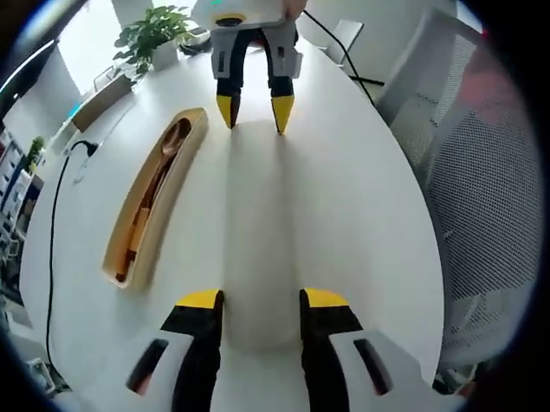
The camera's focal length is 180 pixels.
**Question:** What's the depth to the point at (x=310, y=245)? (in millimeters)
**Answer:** 144

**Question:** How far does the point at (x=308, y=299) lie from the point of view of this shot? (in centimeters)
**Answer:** 9.4

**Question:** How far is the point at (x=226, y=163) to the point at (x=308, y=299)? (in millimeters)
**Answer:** 158

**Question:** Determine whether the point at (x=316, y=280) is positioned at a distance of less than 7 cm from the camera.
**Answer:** no

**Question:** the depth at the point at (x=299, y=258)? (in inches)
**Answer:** 5.5

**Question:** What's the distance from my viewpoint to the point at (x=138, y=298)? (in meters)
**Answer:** 0.122

